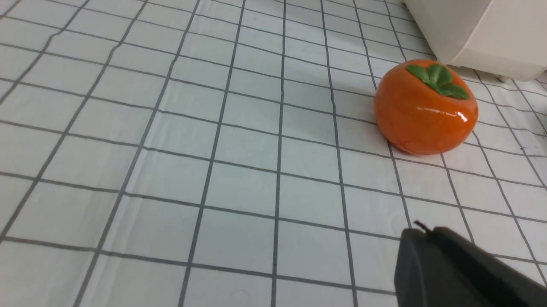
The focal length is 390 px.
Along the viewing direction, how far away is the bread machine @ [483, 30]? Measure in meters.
I'd estimate 0.374 meters.

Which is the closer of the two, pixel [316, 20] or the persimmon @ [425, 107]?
Should be the persimmon @ [425, 107].

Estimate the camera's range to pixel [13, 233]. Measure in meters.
Approximately 0.185 meters.

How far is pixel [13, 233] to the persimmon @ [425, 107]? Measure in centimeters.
roughly 25.9 centimeters

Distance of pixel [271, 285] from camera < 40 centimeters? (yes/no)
yes

